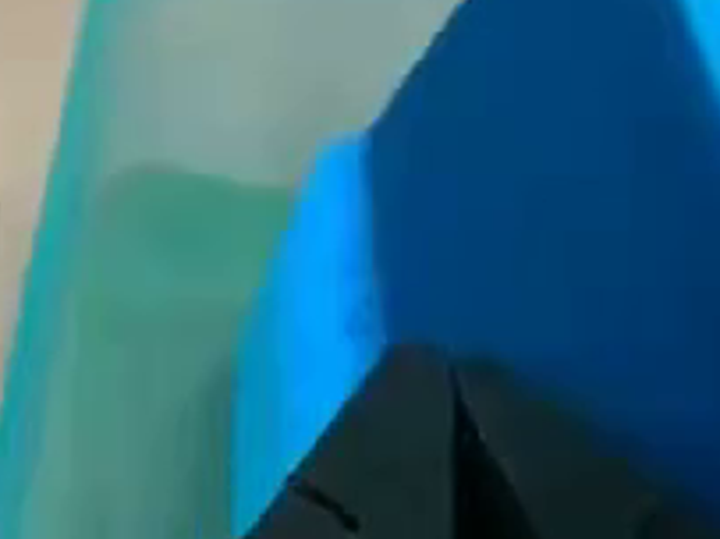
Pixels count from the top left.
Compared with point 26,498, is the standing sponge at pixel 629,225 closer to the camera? yes
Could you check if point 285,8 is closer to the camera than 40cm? yes
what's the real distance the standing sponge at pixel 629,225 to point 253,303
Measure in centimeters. 10.2
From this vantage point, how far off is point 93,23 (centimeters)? 22.2
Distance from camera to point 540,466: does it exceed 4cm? yes
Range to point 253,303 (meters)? 0.192
